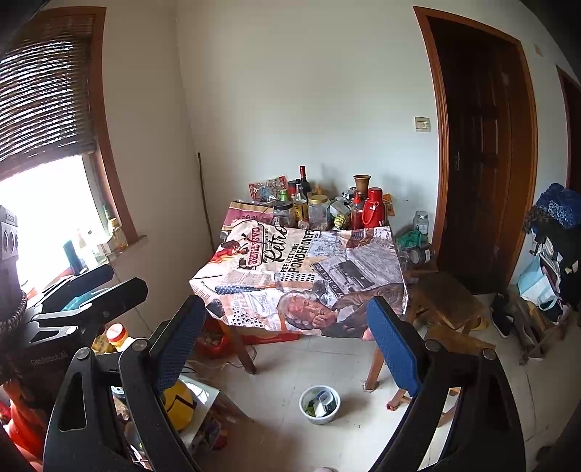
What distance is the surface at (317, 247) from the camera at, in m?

0.924 m

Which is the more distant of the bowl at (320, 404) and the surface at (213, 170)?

The surface at (213, 170)

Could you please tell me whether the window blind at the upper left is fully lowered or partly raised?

The blind is partly raised, leaving the lower part of the window uncovered.

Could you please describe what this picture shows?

The picture shows a cluttered room with a table under a printed cloth, bottles and jars along its back edge, a wooden-framed doorway, wooden stools, and a black robotic gripper in the foreground.

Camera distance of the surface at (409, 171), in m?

1.086 m

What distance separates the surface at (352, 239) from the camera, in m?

0.938 m

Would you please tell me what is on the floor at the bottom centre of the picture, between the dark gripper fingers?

It is a small, round white bowl with a few items inside it.

